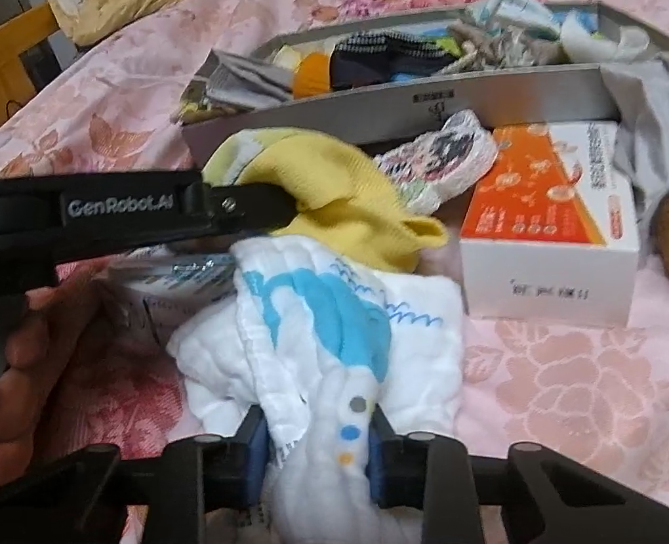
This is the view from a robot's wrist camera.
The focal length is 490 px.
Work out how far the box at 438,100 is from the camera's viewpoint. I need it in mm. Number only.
265
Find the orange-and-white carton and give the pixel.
549,251
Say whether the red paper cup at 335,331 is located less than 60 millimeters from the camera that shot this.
no red paper cup visible
